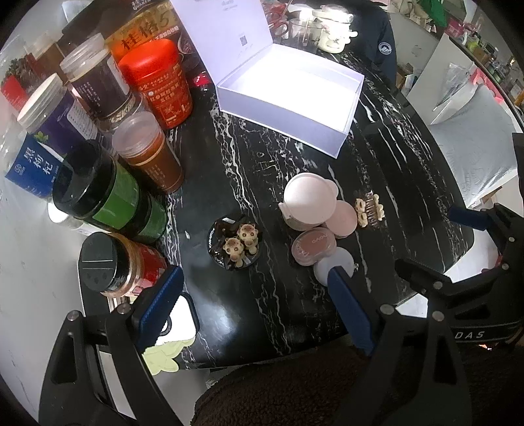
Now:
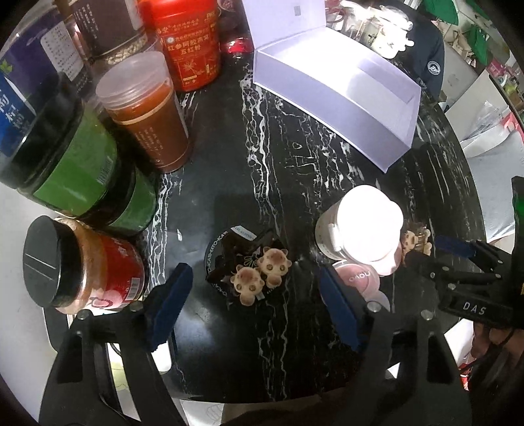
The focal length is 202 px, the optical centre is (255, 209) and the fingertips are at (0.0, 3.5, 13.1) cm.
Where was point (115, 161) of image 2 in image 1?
[138, 190]
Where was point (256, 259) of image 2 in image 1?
[236, 233]
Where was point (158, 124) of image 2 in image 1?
[160, 161]
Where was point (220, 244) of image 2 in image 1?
[215, 232]
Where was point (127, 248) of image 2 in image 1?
[153, 250]
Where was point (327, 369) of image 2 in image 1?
[318, 321]
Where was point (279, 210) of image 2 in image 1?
[254, 204]
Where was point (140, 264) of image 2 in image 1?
[163, 261]
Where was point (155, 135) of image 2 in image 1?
[159, 169]
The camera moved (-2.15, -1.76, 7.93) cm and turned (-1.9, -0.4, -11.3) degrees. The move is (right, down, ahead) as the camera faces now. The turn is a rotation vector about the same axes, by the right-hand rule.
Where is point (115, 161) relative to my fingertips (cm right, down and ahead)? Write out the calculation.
In image 1: (138, 190)
Lens distortion: too large to triangulate
Depth ≈ 11.4 cm
Right of the camera ≈ -9.9 cm
Down from the camera ≈ -3.4 cm
Offset = (right, down, depth) − fingertips = (-9.9, -3.4, 11.4) − (0.0, 3.5, 13.1) = (-9.9, -6.9, -1.7) cm
Between the fingers? no
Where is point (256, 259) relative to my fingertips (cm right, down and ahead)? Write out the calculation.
In image 1: (236, 233)
Lens distortion: small
Corrected for the turn = (236, 233) rotated by (1.9, 0.4, 11.3) degrees = (234, 222)
Shift in y = 222 − 259 = -37 px
Pixels from centre = 222 − 209 = 13 px
Depth = (focal length × move down − pixels from centre × move ahead) ÷ shift = (202 × (-1.76) − 13 × 7.93) ÷ (-37) = (-355.52 − 103.09) ÷ (-37) = -458.61 ÷ (-37) = 12.4 cm
Right of the camera = (x − centre x) × depth ÷ focal length = (256 − 255) × 12.4 ÷ 202 = 0.1 cm
Down from the camera = (y − centre y) × depth ÷ focal length = (259 − 209) × 12.4 ÷ 202 = 3.1 cm
Offset = (right, down, depth) − fingertips = (0.1, 3.1, 12.4) − (0.0, 3.5, 13.1) = (0.1, -0.4, -0.7) cm
Between the fingers? yes
